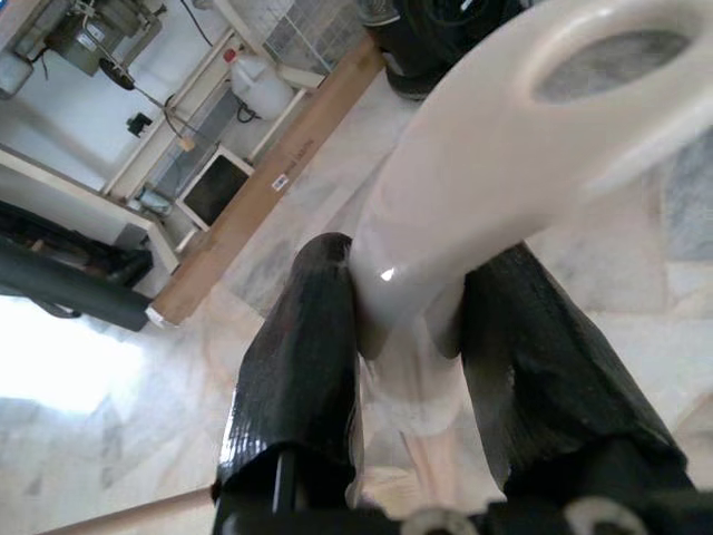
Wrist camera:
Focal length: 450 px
| viewer distance to the spot at pixel (369, 323) | 7 cm. |
| line length the spot at pixel (214, 388) to the spot at pixel (685, 69) | 119 cm. |
| the spot at pixel (120, 458) camera range | 123 cm. |
| far object the spot at pixel (633, 390) vs the spot at pixel (214, 388) | The spot at pixel (214, 388). |
